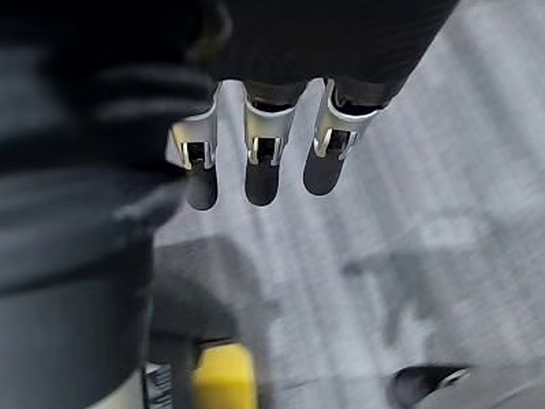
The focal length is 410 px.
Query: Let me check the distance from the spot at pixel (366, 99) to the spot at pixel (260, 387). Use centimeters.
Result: 54.7
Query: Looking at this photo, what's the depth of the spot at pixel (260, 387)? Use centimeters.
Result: 58.1
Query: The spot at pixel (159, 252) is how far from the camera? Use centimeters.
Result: 69.6
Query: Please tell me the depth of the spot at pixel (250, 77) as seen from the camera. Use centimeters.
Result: 8.8
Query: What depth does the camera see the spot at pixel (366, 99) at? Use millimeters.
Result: 120
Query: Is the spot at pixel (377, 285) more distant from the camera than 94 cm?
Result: no
